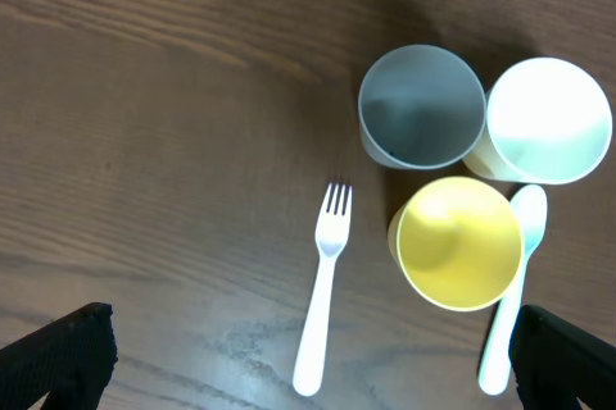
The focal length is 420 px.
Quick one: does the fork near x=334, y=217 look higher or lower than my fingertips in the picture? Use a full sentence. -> In the picture, the fork near x=334, y=217 appears higher than the fingertips.
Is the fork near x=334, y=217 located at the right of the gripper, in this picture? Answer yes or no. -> Yes.
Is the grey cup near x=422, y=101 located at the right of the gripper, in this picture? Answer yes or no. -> Yes.
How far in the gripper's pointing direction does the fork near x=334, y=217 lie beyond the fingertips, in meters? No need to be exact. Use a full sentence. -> Projected onto the approach axis, the distance from the fingertips to the fork near x=334, y=217 comes to 0.21 m.
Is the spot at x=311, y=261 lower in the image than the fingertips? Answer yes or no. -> No.
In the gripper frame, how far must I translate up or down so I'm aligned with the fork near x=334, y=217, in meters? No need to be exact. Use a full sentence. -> The up/down move of the end effector in its own frame that lines it up with the fork near x=334, y=217 is 0.10 m down.
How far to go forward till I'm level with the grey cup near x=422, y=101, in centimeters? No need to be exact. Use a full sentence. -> To be level with the grey cup near x=422, y=101, the gripper must still advance 24 cm.
